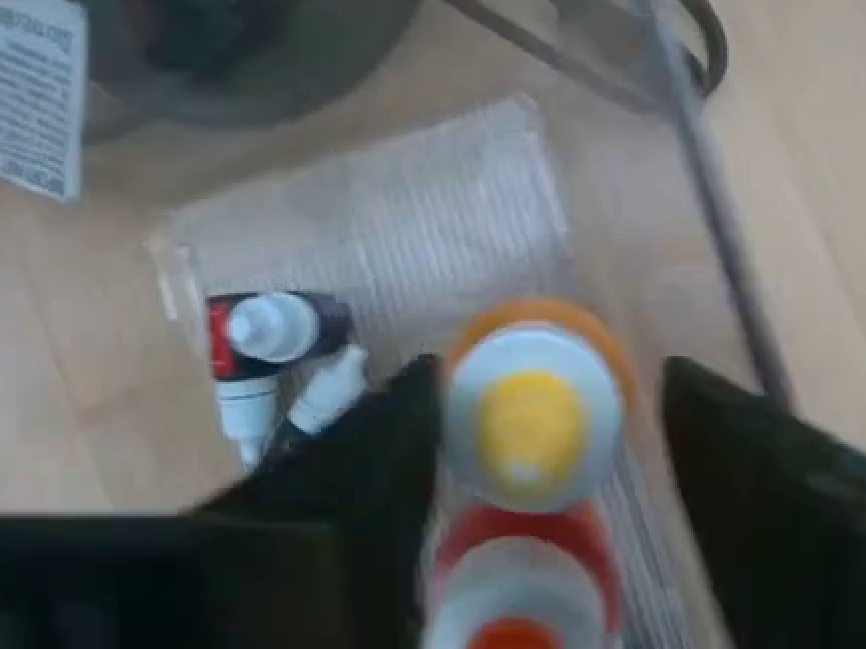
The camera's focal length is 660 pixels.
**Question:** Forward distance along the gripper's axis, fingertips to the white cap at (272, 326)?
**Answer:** 0.035 meters

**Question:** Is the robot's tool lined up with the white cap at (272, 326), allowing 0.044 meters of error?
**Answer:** no

